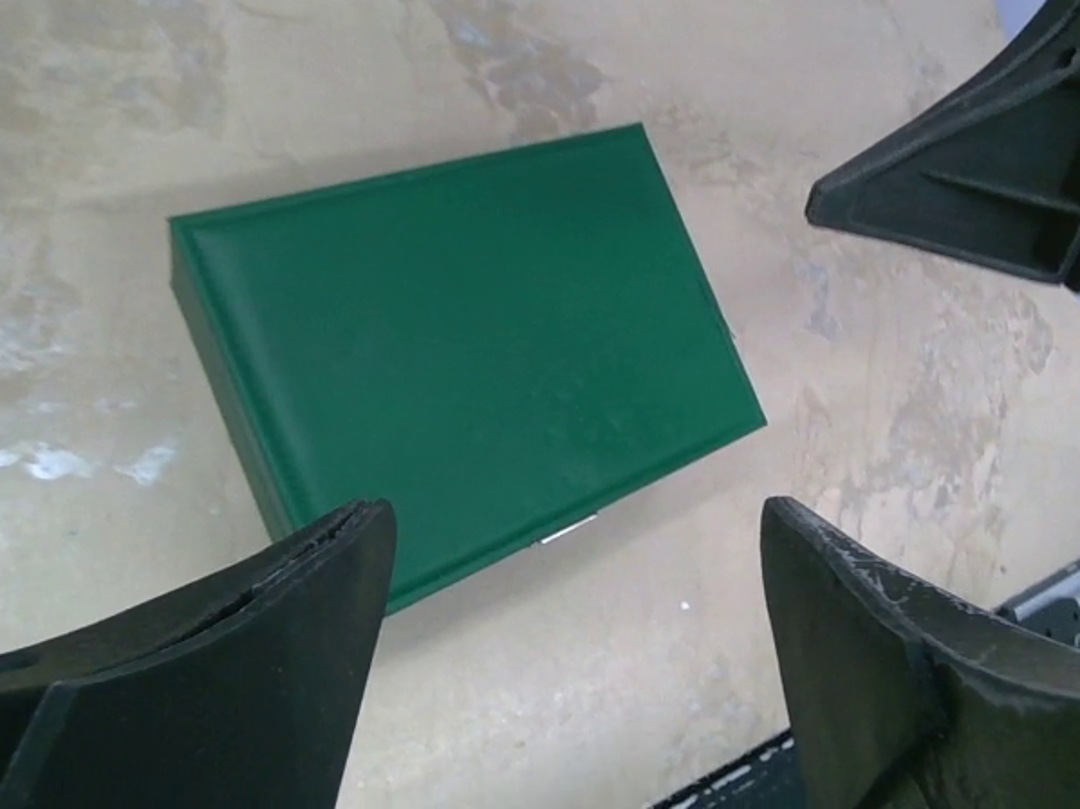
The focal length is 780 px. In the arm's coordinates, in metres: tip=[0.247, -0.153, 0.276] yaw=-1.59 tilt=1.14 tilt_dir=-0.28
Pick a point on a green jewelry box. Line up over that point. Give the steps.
Green jewelry box: at (461, 338)
Where the gripper would land: (331, 548)
Error right in the picture ~ 0.030 m
Error up in the picture ~ 0.087 m
Picture right, in the arm's axes = (cos(yaw), sin(yaw)) = (cos(-1.59), sin(-1.59)) = (-0.019, -1.000)
Picture up, in the arm's axes = (-sin(yaw), cos(yaw)) = (1.000, -0.019)
Move = error right * picture right + error up * picture up = 0.030 * (-0.019, -1.000) + 0.087 * (1.000, -0.019) = (0.086, -0.032) m
Target = tip + move = (0.247, -0.153) + (0.086, -0.032) = (0.333, -0.185) m
Distance to move = sqrt(0.086**2 + (-0.032)**2) = 0.092 m
Lined up already (within 0.02 m)? 0.092 >= 0.02, so no
